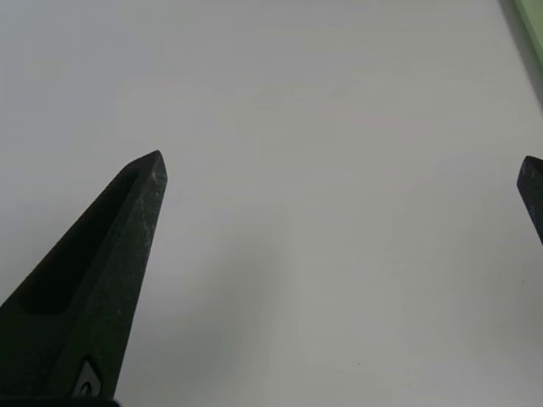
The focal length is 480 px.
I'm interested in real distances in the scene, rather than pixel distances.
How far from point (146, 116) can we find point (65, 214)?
0.09 metres

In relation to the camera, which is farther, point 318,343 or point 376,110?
point 376,110

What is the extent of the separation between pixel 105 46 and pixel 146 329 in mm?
226

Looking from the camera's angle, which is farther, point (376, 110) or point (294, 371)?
point (376, 110)

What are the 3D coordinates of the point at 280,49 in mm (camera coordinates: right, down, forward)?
(8, -118, 360)

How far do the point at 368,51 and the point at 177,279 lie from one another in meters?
0.21

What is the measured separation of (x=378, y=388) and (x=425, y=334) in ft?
0.13

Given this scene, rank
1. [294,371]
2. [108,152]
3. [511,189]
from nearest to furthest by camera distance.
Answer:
[294,371], [511,189], [108,152]

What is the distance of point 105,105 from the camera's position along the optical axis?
0.36 metres

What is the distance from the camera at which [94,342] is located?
3.23 inches

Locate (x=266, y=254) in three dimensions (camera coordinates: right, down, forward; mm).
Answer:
(-2, 32, 303)

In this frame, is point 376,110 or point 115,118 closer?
point 376,110

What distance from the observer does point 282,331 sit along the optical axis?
0.28 m

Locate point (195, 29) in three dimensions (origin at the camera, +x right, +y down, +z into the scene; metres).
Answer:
(-0.060, -0.139, 0.378)

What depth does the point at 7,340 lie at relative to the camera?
0.238 feet

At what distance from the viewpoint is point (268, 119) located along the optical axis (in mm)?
338

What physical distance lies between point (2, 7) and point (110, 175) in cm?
20.2

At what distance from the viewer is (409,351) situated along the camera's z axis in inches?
10.64

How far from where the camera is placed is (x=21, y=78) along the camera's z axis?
380 millimetres

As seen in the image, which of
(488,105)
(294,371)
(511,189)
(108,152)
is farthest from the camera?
(108,152)

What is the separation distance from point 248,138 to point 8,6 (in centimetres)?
25.3

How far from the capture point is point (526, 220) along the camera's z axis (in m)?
0.29

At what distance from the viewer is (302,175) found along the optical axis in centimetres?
31.9
